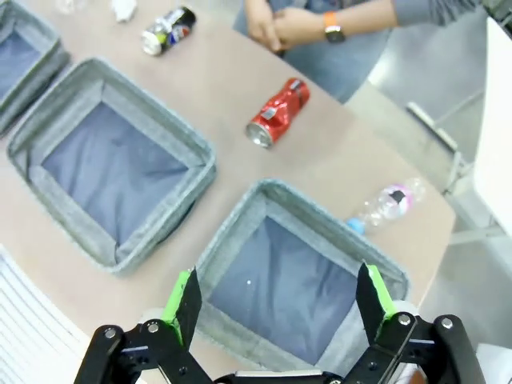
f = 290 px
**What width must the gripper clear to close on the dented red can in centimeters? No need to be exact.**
5 centimeters

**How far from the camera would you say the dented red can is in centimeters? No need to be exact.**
45 centimeters

